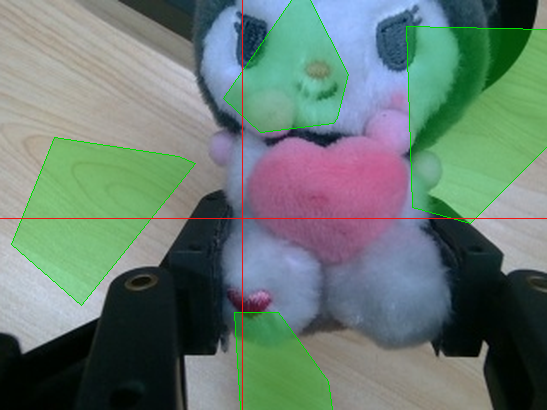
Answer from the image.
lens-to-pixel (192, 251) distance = 0.074 m
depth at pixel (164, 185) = 0.197 m
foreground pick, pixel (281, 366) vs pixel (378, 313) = pixel (378, 313)
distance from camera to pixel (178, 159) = 0.200 m
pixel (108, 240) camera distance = 0.192 m
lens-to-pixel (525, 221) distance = 0.198 m
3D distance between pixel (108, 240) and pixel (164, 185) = 0.039 m
